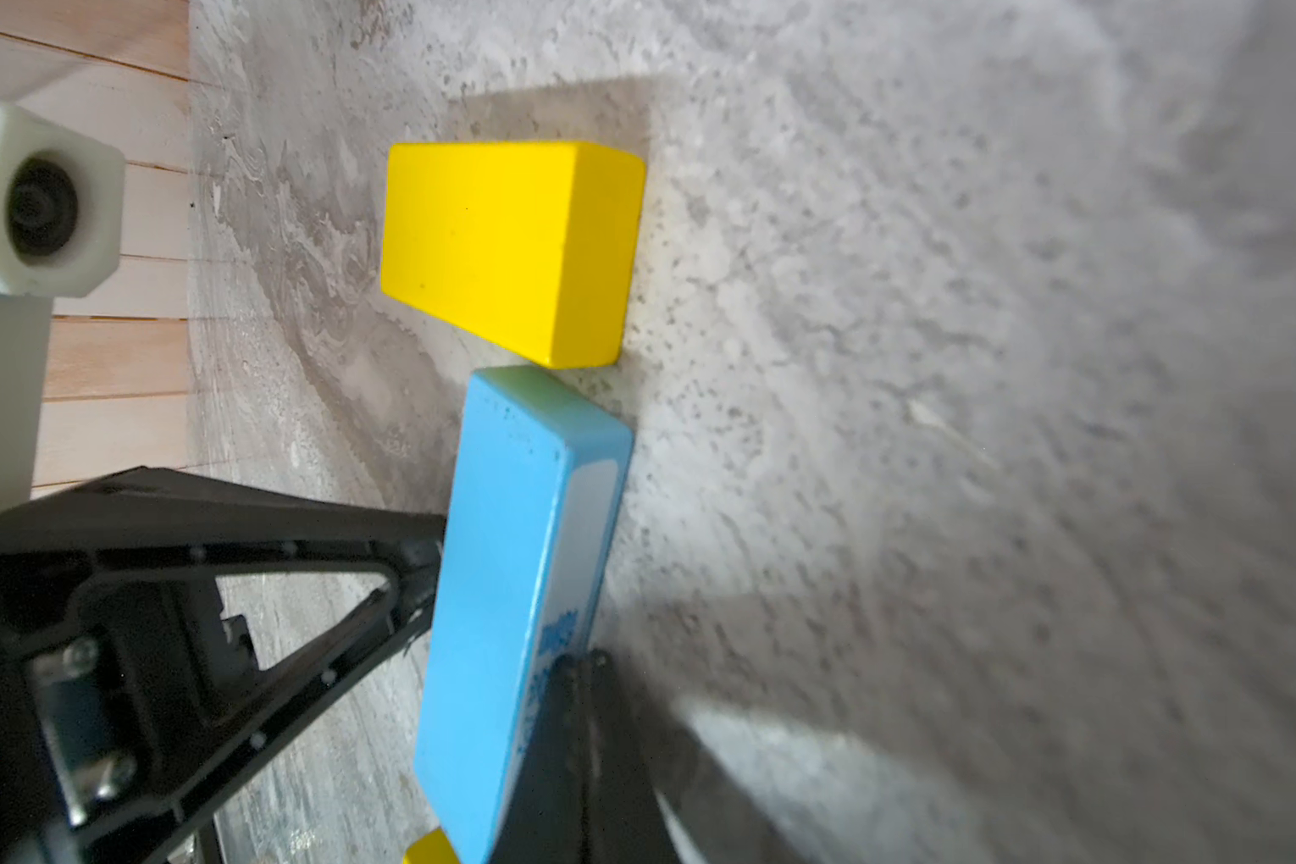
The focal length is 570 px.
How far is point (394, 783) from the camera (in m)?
0.167
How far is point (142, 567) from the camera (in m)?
0.094
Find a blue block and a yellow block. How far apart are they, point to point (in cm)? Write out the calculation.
Blue block: pixel (542, 463), depth ≈ 8.1 cm
Yellow block: pixel (508, 240), depth ≈ 8.7 cm
Gap in the image plane ≈ 3.1 cm
Depth gap = 8.7 - 8.1 = 0.6 cm
Distance = sqrt(gap in the image plane^2 + depth gap^2) = sqrt(3.1^2 + 0.6^2) = 3.2 cm
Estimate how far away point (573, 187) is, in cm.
7.6
